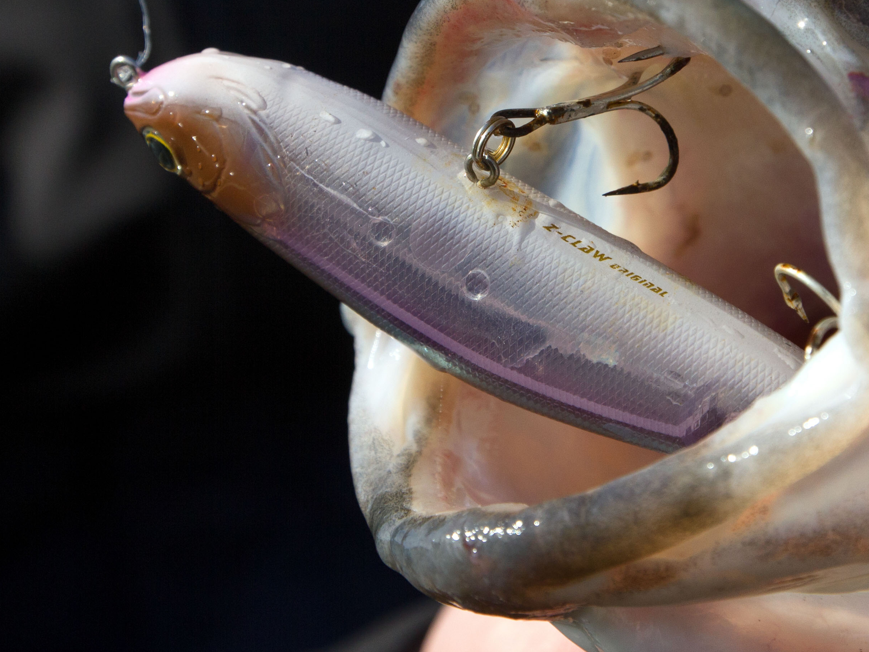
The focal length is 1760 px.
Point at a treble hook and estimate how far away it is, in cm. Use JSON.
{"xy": [575, 112], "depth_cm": 26.0}
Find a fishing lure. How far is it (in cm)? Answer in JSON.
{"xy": [460, 251], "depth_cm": 25.2}
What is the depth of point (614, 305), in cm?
25.2
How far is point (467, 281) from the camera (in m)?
0.250
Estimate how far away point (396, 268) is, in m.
0.250
